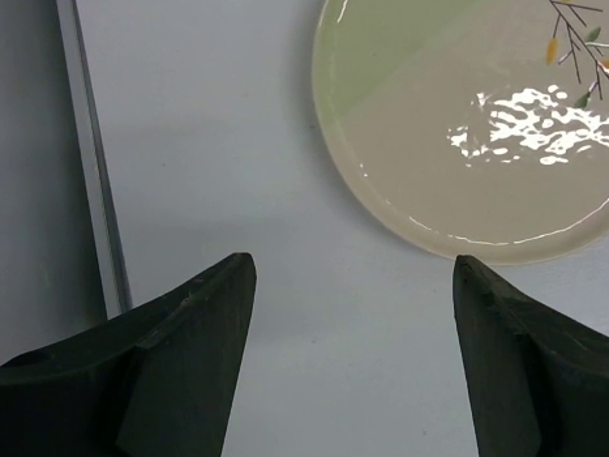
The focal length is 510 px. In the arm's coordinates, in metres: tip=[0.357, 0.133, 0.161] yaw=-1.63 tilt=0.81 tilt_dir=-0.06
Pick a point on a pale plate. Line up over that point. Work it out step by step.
Pale plate: at (505, 72)
Where the gripper would land: (363, 216)
Error right in the picture ≈ 0.079 m
Error up in the picture ≈ 0.081 m
Picture right, in the arm's axes = (cos(yaw), sin(yaw)) = (cos(-1.63), sin(-1.63)) = (-0.059, -0.998)
Picture up, in the arm's axes = (-sin(yaw), cos(yaw)) = (0.998, -0.059)
Move = error right · picture right + error up · picture up = 0.079 · (-0.059, -0.998) + 0.081 · (0.998, -0.059) = (0.076, -0.084) m
New position = tip + move = (0.357, 0.133) + (0.076, -0.084) = (0.433, 0.049) m
Distance to move = √(0.076² + (-0.084)²) = 0.113 m
Lined up already (within 0.02 m)? 0.113 ≥ 0.02, so no
